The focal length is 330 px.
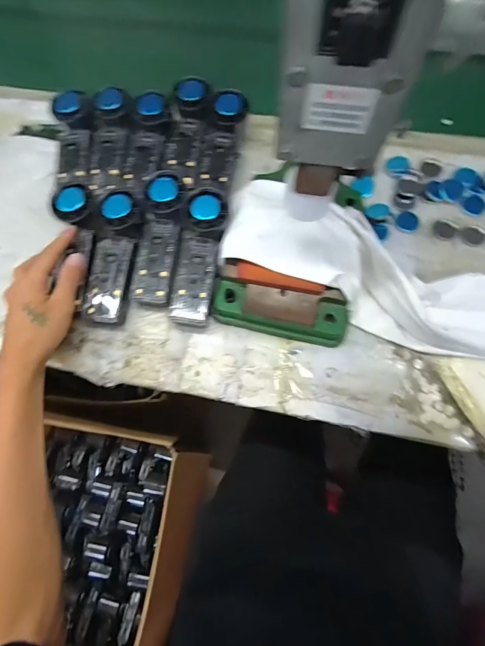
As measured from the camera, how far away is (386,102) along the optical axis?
19.9 cm

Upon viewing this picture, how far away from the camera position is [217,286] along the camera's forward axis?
390 millimetres

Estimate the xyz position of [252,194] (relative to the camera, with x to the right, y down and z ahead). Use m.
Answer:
(0.013, -0.159, 0.411)

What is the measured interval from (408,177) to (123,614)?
3.390 feet

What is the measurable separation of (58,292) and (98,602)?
0.787 metres

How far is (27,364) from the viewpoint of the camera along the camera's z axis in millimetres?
328

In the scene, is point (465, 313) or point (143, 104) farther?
point (143, 104)

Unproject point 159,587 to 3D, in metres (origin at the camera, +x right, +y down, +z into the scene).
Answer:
(-0.139, 0.444, 0.561)

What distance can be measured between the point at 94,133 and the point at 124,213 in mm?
159

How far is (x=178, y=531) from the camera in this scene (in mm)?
608

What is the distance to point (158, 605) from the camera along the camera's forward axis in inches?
21.78

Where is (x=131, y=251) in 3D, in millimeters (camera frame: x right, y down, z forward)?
(-134, -86, 403)

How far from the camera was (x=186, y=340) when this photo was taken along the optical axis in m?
0.395

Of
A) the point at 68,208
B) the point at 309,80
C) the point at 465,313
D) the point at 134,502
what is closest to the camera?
the point at 309,80

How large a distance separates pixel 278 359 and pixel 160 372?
13.6 cm

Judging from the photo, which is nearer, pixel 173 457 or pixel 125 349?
pixel 125 349

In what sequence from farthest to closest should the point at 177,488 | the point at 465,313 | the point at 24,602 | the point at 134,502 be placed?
1. the point at 134,502
2. the point at 177,488
3. the point at 465,313
4. the point at 24,602

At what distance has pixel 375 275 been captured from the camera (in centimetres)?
37.9

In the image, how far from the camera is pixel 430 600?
1.210ft

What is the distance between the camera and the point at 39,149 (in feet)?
1.678

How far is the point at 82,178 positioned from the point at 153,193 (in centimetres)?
11.8

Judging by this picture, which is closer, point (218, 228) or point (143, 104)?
point (218, 228)
